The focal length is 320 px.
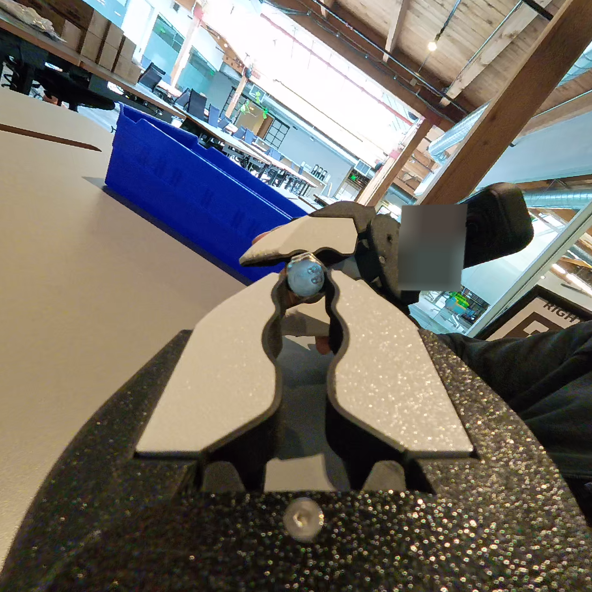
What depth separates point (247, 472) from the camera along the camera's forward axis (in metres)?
0.072

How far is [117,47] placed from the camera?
2.339 meters

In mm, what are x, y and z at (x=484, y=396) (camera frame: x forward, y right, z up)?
(74, 46, -24)

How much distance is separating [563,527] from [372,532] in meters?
0.033

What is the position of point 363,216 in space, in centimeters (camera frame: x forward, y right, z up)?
(23.5, 5.1, 5.8)

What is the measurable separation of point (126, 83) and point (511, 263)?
399.4cm

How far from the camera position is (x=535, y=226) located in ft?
12.140

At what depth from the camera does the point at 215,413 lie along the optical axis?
71mm

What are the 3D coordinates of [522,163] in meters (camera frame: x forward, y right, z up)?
(4.084, 2.978, 1.715)

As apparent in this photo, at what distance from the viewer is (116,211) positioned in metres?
0.391

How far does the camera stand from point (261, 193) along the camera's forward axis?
602 mm

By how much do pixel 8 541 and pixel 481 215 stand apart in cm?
27.0

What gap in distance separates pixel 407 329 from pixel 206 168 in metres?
0.374

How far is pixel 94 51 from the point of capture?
2.219 metres

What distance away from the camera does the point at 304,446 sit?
0.764ft

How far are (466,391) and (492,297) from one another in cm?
401.9

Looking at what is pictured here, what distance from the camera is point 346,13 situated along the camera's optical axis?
5.085m

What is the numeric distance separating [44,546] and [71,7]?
119.90 inches
